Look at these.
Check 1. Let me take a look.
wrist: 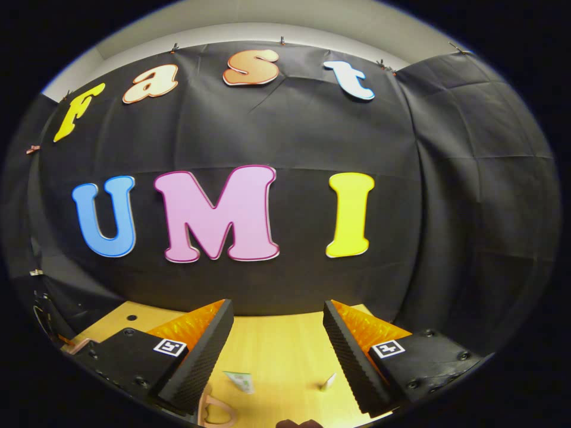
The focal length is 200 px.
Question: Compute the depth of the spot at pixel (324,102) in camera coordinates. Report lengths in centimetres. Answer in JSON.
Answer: {"answer_cm": 50.4}

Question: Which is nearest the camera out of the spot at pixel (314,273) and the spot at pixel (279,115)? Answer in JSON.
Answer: {"answer": "spot at pixel (279,115)"}

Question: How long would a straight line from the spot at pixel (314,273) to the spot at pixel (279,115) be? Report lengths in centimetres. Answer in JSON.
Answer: {"answer_cm": 55.5}

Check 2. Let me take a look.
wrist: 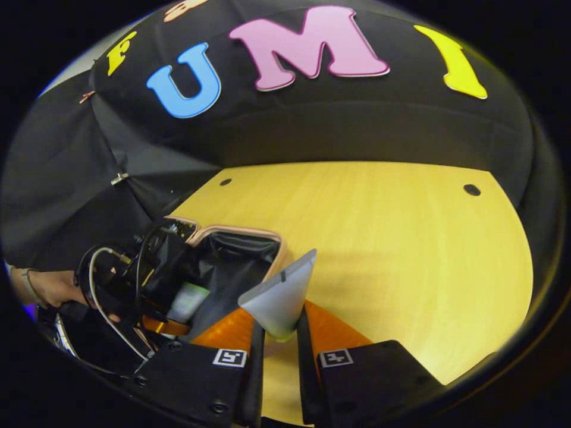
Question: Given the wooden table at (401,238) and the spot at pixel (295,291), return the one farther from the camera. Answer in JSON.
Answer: {"answer": "wooden table at (401,238)"}

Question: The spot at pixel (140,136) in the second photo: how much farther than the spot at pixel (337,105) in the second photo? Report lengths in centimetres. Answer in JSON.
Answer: {"answer_cm": 18.1}

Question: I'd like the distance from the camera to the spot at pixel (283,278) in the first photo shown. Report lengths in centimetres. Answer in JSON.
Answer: {"answer_cm": 55.8}

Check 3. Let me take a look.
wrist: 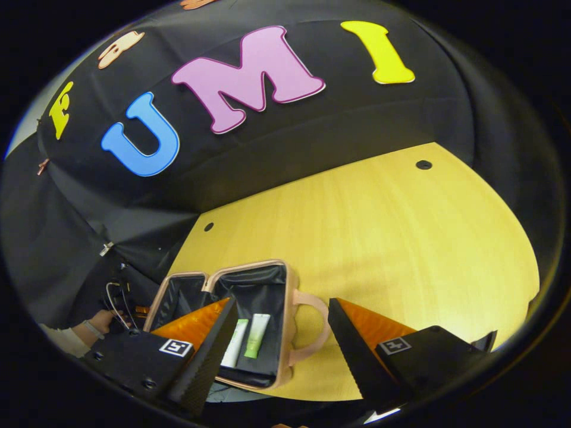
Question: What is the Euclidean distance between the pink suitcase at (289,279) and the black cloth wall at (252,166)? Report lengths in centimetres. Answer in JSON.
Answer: {"answer_cm": 43.5}

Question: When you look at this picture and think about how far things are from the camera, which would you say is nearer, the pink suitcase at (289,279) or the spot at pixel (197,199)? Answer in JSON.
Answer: {"answer": "pink suitcase at (289,279)"}

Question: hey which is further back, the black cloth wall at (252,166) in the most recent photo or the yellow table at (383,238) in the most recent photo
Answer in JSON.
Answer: {"answer": "black cloth wall"}

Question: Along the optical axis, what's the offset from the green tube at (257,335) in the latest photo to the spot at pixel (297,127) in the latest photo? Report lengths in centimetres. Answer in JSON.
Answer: {"answer_cm": 18.8}

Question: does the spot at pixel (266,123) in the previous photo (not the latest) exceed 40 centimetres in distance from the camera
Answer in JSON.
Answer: {"answer": true}

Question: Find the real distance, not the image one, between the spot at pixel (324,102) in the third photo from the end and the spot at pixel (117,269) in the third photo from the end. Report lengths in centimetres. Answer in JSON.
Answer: {"answer_cm": 96.7}

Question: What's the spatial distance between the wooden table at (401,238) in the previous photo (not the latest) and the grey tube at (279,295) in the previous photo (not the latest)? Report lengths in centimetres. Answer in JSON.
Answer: {"answer_cm": 32.7}

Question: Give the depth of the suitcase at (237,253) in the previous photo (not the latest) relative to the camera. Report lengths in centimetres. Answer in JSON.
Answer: {"answer_cm": 40.6}

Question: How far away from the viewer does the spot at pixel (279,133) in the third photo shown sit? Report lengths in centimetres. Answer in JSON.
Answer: {"answer_cm": 51.5}

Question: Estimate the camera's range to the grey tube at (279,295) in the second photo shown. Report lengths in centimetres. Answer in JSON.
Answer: {"answer_cm": 8.9}

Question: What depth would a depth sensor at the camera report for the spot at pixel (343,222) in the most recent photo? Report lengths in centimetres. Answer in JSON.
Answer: {"answer_cm": 47.9}

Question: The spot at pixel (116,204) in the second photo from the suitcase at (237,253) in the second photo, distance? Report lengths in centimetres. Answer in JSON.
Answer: {"answer_cm": 80.8}

